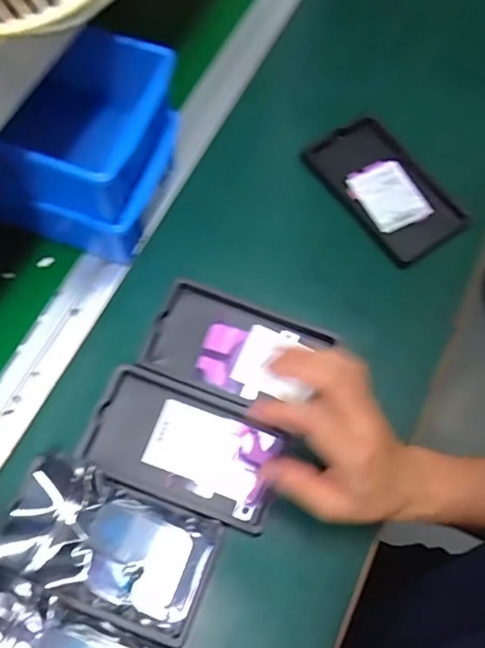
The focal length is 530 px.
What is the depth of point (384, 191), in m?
0.517
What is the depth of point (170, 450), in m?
0.420
